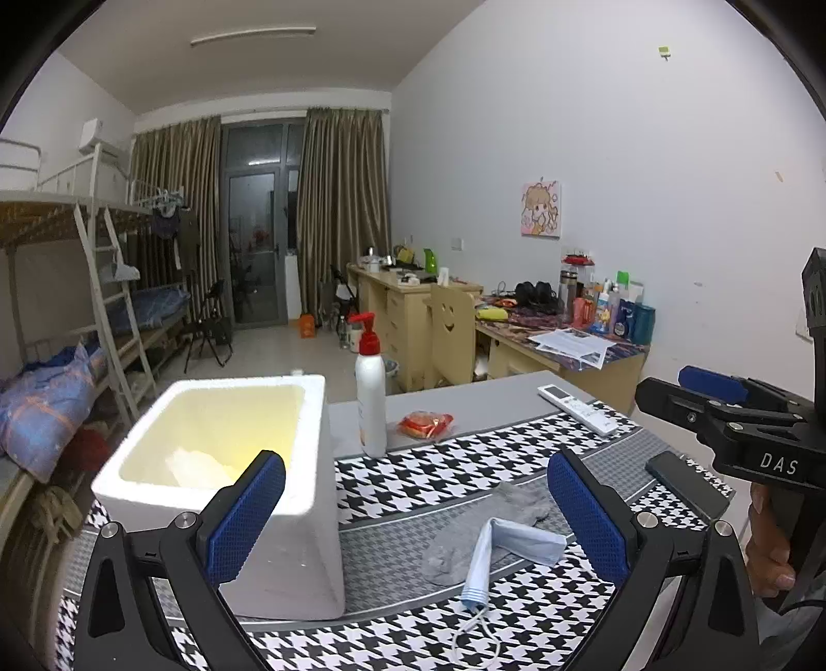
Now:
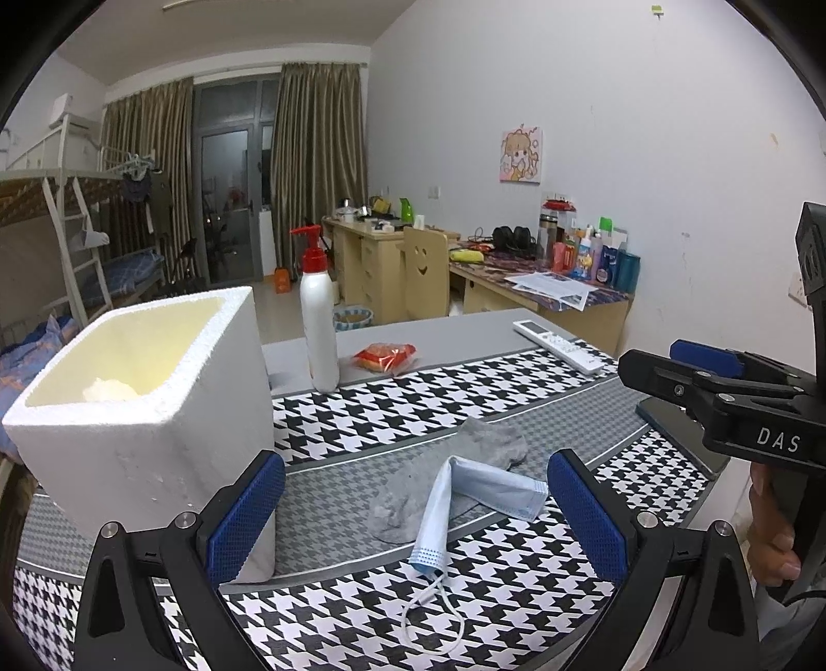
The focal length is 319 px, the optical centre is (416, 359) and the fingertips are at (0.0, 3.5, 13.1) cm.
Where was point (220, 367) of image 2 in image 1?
[319, 455]
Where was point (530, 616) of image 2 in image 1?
[551, 638]
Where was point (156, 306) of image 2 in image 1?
[232, 386]
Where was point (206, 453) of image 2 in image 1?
[323, 530]
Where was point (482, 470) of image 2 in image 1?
[515, 528]
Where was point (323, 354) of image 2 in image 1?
[375, 425]
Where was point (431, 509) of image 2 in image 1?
[477, 558]
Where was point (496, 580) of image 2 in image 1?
[524, 612]
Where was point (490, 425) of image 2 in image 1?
[519, 487]
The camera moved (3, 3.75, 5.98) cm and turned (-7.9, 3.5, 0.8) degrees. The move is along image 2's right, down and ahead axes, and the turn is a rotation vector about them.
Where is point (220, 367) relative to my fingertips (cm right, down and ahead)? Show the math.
Match in image 1: (319, 455)
Lens distortion: too large to triangulate
Depth ≈ 15.3 cm
Right of the camera ≈ -10.9 cm
Down from the camera ≈ 0.4 cm
From the fingertips = (right, down, depth) − fingertips = (-10.9, 0.4, 15.3) − (0.0, 3.5, 13.1) = (-10.9, -3.1, 2.2) cm
Between the fingers? no
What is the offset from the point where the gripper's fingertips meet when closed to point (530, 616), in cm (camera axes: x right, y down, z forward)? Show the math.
Match in image 1: (551, 638)
Lens distortion: too large to triangulate
Depth ≈ 15.8 cm
Right of the camera ≈ 8.0 cm
Down from the camera ≈ 18.0 cm
From the fingertips = (right, down, depth) − fingertips = (8.0, 18.0, 15.8) − (0.0, 3.5, 13.1) = (8.0, 14.5, 2.7) cm
Between the fingers? no
